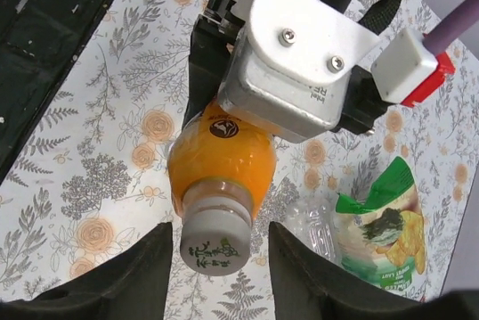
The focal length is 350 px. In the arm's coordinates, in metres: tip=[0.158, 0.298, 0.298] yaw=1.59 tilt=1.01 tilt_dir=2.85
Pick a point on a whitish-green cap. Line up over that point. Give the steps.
Whitish-green cap: pixel (215, 242)
Spot straight below the gripper: (219, 230)
Offset right in the image ≈ -0.005 m
Offset up in the image ≈ -0.005 m
Image right, in the arm's axes = (cos(yaw), sin(yaw)) = (cos(1.59), sin(1.59)) = (-0.019, 1.000)
Image up, in the arm's axes = (-sin(yaw), cos(yaw)) = (-1.000, -0.019)
Move = offset right · image right + offset up · image up = -0.005 · (-0.019, 1.000) + (-0.005) · (-1.000, -0.019) = (0.005, -0.005) m
Goal = tip + move = (0.158, 0.298) + (0.005, -0.005) = (0.163, 0.293) m
Length of the move = √(0.005² + (-0.005)²) = 0.007 m
Lined up before moving (within 0.02 m)? 0.007 < 0.02, so yes
